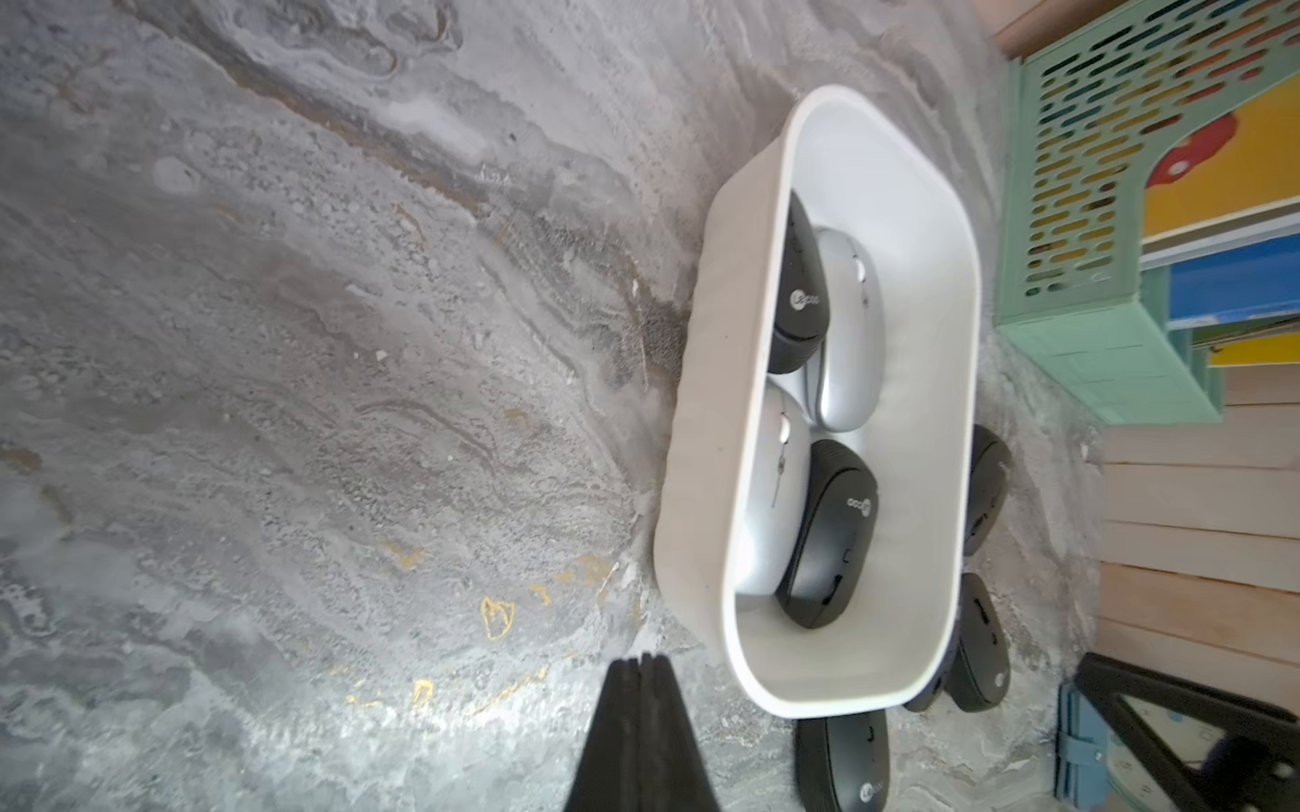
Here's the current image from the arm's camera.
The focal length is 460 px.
If this photo were rotated 180 degrees, which would then sit nearer the bottom edge, the black mouse seen at (841, 509) or the silver mouse seen at (846, 367)?
Answer:
the silver mouse
If you wanted to hide one of these under the other, which would go on top, the white storage box seen at (860, 664) or the black mouse seen at (841, 509)?
Answer:
the white storage box
Moving the white storage box seen at (860, 664) away from the photo's centre by pushing: which side is the pusher on, left or right?
Answer:
left
